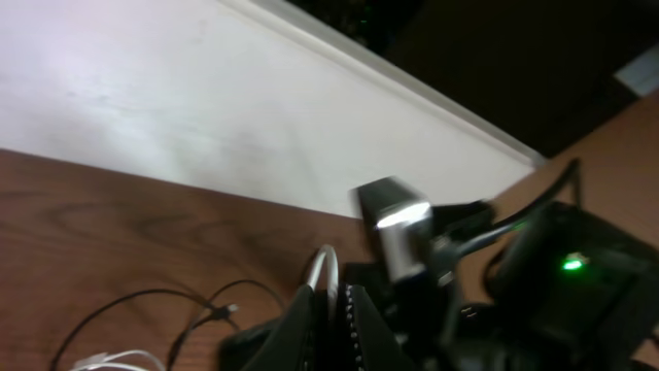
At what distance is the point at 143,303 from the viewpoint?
0.480 meters

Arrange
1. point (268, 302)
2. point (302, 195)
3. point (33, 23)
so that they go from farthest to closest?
point (302, 195) > point (268, 302) > point (33, 23)

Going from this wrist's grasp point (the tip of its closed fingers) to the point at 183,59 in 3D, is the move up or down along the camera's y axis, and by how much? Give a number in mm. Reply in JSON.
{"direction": "up", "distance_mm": 203}

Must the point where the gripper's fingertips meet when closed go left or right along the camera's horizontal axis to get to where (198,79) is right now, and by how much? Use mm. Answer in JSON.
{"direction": "left", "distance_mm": 189}

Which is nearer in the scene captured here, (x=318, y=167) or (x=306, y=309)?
(x=306, y=309)

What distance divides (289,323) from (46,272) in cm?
52.2

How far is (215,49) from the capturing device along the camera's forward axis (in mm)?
444

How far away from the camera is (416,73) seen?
0.668 metres

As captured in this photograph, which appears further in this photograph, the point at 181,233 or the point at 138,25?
the point at 181,233

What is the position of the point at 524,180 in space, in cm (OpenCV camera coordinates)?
(54.2, -1.5, 93.5)

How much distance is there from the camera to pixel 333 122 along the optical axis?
59.9 cm

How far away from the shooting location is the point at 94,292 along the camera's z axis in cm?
45.3

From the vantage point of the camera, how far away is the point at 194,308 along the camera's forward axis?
517 mm

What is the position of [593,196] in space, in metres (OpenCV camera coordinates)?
(0.620, 0.024, 0.784)

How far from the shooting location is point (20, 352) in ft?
1.242

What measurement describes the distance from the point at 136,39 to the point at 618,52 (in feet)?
3.173

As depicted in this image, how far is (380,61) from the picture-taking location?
56.4 cm

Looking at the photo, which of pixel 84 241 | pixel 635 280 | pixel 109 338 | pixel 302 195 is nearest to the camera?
pixel 635 280

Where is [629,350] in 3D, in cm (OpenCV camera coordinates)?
(14.8, 8.2, 16.5)

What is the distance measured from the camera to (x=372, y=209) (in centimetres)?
16.1

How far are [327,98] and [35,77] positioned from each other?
0.393 meters

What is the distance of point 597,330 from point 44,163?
2.240ft

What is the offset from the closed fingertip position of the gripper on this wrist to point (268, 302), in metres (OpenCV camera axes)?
(-0.114, 0.175, 0.505)

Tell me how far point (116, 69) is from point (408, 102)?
456mm

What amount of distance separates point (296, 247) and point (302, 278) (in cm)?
6.9

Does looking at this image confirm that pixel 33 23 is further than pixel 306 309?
Yes

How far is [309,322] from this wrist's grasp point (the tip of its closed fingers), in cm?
2.1
